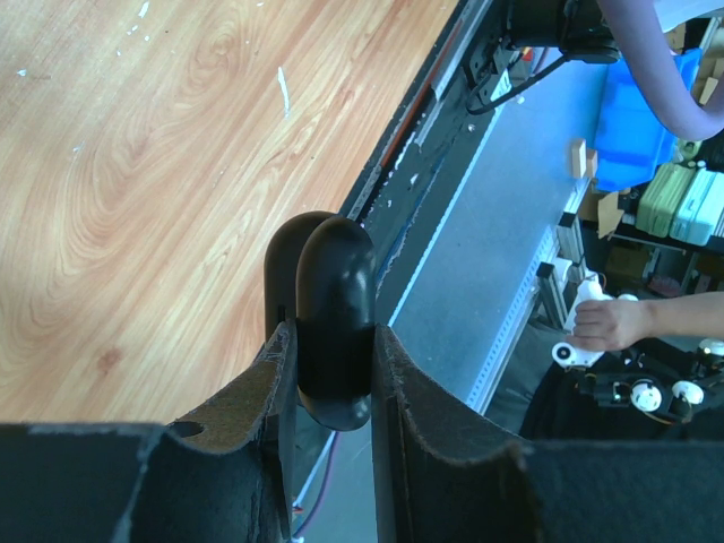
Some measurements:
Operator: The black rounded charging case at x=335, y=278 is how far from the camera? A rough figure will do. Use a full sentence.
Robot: From the lens, the black rounded charging case at x=335, y=278 is about 13 centimeters away.
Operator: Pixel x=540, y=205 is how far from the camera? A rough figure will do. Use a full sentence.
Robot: From the lens, pixel x=540, y=205 is about 81 centimeters away.
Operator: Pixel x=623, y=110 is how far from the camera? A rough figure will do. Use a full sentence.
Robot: From the lens, pixel x=623, y=110 is about 89 centimeters away.
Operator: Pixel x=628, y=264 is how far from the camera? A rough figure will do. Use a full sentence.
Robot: From the lens, pixel x=628, y=264 is about 490 centimeters away.
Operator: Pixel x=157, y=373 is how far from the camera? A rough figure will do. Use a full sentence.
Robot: From the lens, pixel x=157, y=373 is about 32 centimeters away.
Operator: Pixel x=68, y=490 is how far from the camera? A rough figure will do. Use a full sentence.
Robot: From the lens, pixel x=68, y=490 is about 3 centimeters away.
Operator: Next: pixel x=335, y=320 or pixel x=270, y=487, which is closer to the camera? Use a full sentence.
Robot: In the comparison between pixel x=335, y=320 and pixel x=270, y=487, the closer to the camera is pixel x=270, y=487.
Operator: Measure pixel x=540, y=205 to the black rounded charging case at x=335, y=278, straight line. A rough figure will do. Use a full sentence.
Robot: The direct distance between pixel x=540, y=205 and the black rounded charging case at x=335, y=278 works out to 75 centimeters.
